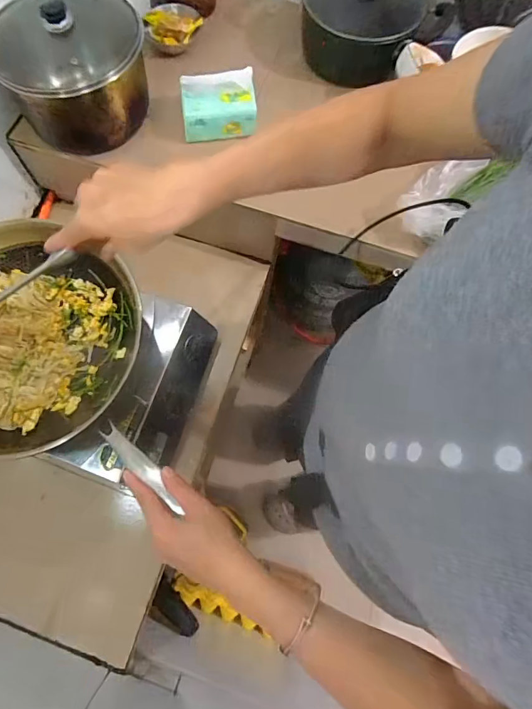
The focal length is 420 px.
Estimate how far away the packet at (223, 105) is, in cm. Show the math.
Endpoints: (181, 110), (256, 101)
Physical size ≈ 12.3 cm
Apparent size = √((256 - 181)² + (110 - 101)²) = 76 px
Depth = focal length · physical size / apparent size = 420 · 12.3 / 76 = 68.0 cm
